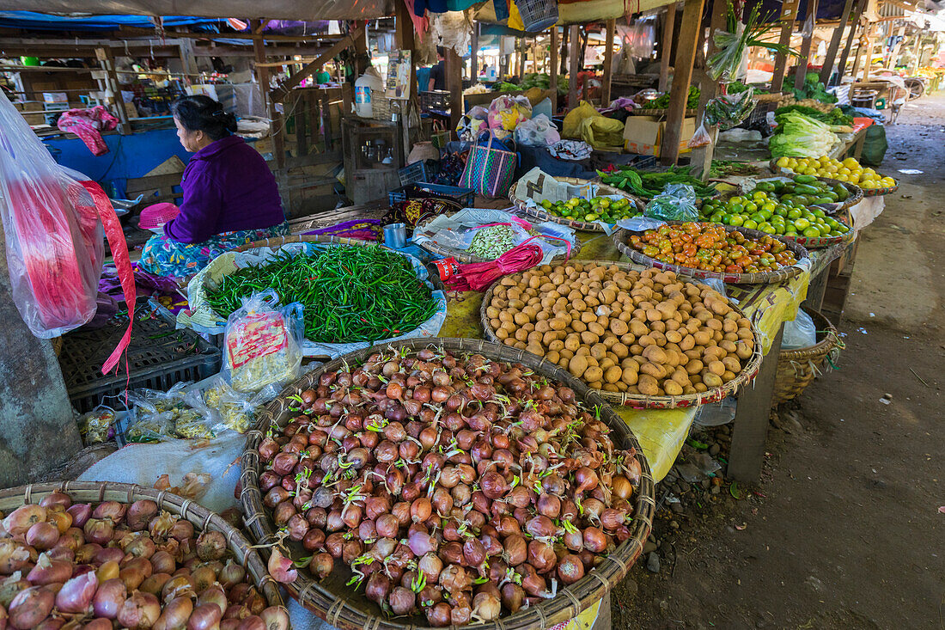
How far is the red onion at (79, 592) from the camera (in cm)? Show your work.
Opposite edges: (58, 592), (96, 592)
True span ≈ 7.8 cm
Apparent span = 96 - 58 = 38 px
Focal length ≈ 520 px
Distance = focal length * true span / apparent span = 520 * 7.8 / 38 = 106.7 cm
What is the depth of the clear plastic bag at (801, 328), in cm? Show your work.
Opposite edges: (799, 307), (799, 348)
True span ≈ 31.4 cm
Apparent span = 348 - 307 = 41 px
Distance = focal length * true span / apparent span = 520 * 31.4 / 41 = 398.2 cm
